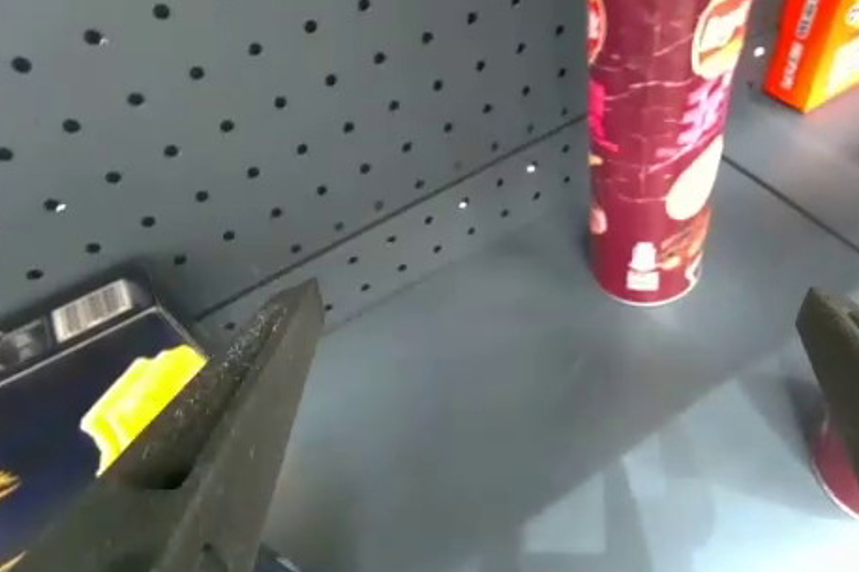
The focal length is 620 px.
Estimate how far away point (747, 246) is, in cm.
37.7
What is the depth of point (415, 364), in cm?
34.3
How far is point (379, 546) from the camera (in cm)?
28.6
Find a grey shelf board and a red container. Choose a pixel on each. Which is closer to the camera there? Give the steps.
Grey shelf board: pixel (552, 497), depth ≈ 29.3 cm
Red container: pixel (664, 40), depth ≈ 22.8 cm
Compare the depths: 22.8 < 29.3
Closer to the camera: red container
